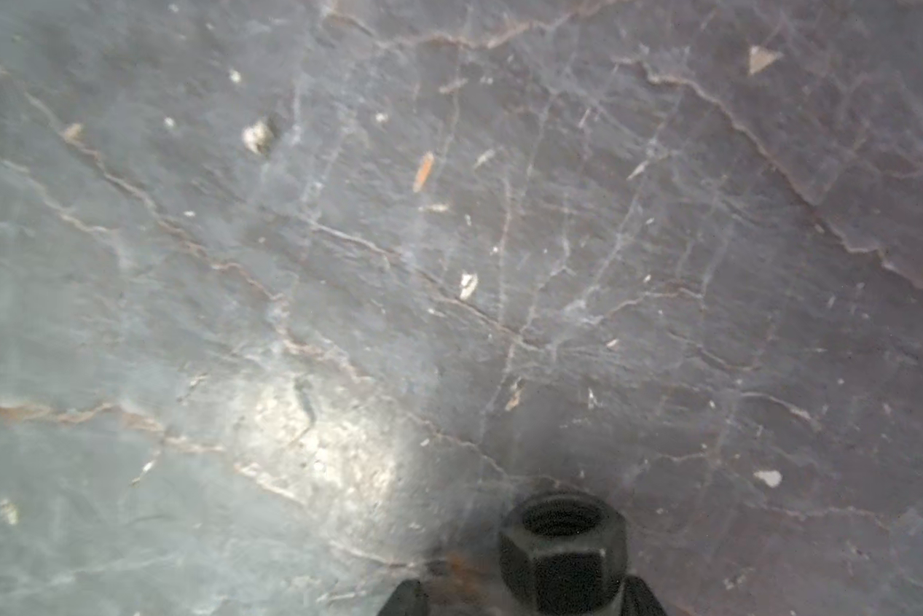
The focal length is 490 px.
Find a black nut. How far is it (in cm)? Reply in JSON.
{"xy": [577, 586], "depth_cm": 8.7}
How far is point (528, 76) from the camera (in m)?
0.09
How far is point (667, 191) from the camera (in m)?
0.09
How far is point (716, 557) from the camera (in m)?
0.10
